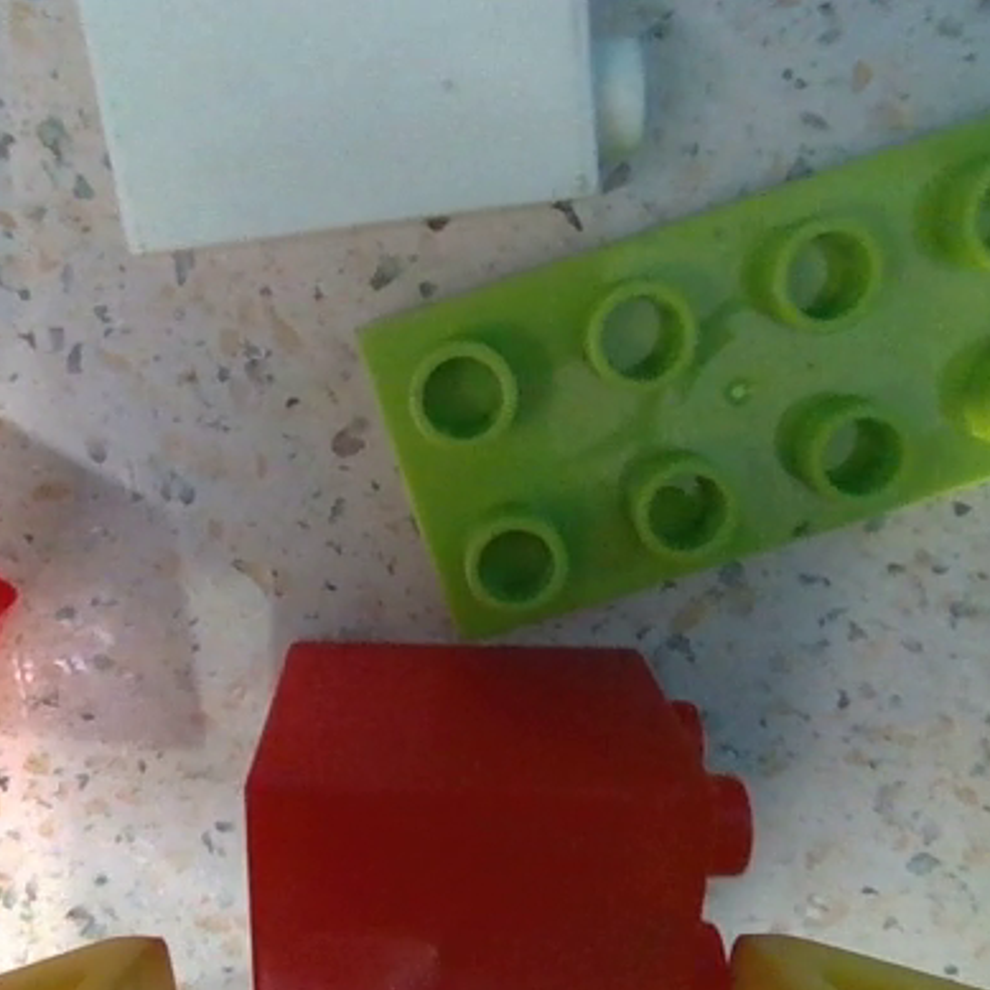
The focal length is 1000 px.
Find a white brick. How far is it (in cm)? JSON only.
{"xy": [342, 113], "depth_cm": 7.7}
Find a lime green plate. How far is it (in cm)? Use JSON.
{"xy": [736, 408], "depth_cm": 9.0}
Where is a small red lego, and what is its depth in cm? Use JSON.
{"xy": [482, 864], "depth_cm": 8.2}
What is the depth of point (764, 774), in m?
0.115
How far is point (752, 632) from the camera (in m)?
0.108
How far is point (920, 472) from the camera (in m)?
0.092
